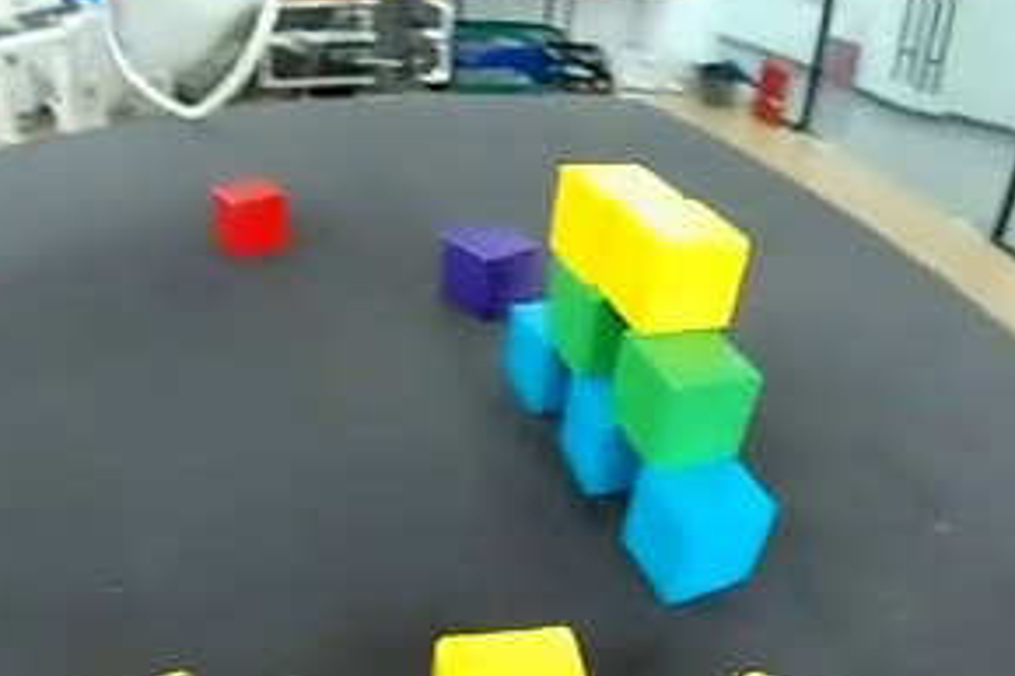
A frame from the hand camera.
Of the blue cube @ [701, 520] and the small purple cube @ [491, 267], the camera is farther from the small purple cube.
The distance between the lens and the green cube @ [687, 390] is 18.8 centimeters.
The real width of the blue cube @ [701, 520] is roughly 4.3 centimeters.
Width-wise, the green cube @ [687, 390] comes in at 3.8 centimeters.
